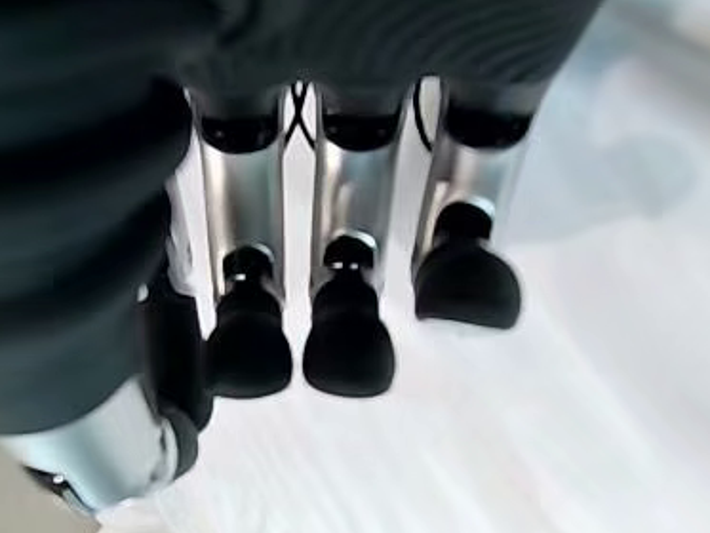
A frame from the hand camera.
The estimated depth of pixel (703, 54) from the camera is 0.137 metres.
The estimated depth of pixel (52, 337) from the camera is 0.061 metres.
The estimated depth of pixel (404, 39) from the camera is 0.080 metres.
